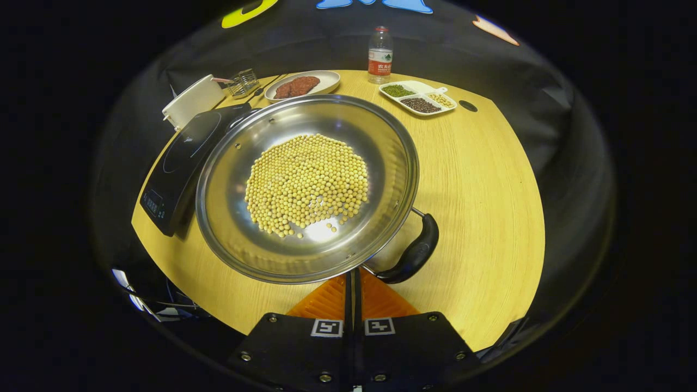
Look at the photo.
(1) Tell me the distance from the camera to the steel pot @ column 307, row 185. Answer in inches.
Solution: The camera is 8.5in from the steel pot @ column 307, row 185.
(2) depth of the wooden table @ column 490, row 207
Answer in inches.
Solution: That's 8.0in.
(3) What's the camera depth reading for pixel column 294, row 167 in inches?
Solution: Its depth is about 9.0in.
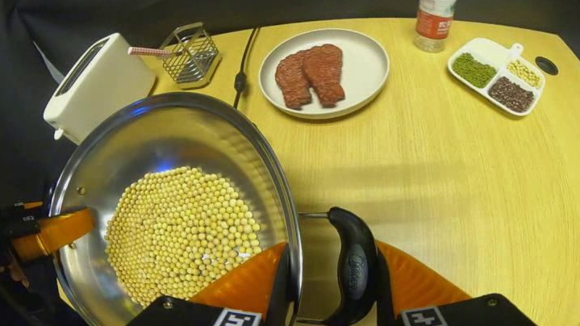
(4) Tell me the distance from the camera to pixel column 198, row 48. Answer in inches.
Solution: The camera is 18.7in from pixel column 198, row 48.
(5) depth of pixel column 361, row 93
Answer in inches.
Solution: That's 14.0in.
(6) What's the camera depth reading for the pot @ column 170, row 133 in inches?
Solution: Its depth is about 8.9in.
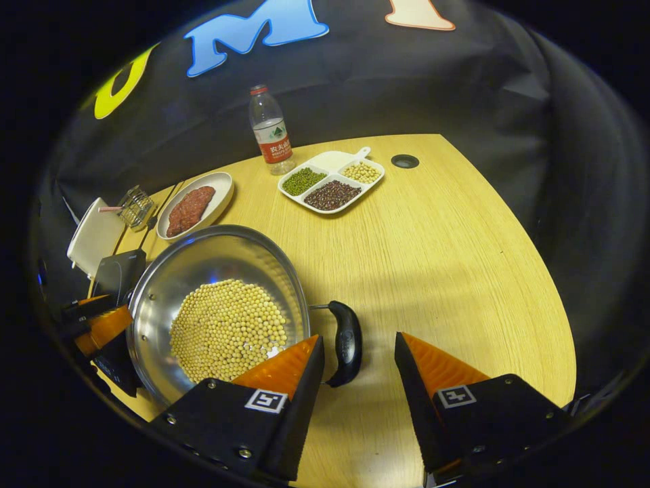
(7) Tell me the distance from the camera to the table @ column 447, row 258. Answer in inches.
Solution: The camera is 9.1in from the table @ column 447, row 258.
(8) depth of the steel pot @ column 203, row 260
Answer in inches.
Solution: That's 10.6in.
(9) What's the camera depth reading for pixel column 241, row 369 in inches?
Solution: Its depth is about 7.8in.
